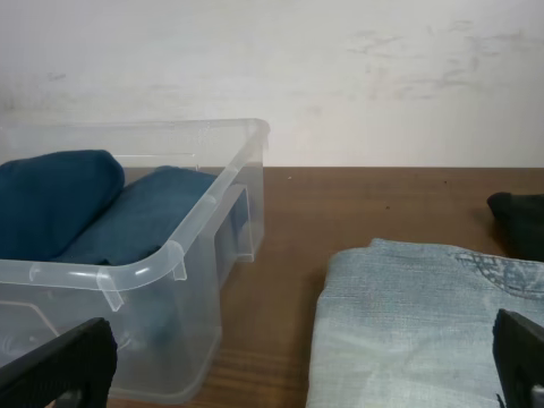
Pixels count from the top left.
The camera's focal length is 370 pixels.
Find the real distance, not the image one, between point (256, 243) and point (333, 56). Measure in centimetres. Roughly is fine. 31 centimetres
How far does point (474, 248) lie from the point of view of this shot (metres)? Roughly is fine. 0.40 metres
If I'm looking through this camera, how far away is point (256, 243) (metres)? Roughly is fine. 0.42 metres
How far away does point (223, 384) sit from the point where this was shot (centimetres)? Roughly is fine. 28 centimetres
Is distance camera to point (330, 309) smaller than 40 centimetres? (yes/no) Yes
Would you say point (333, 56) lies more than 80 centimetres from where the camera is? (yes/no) No
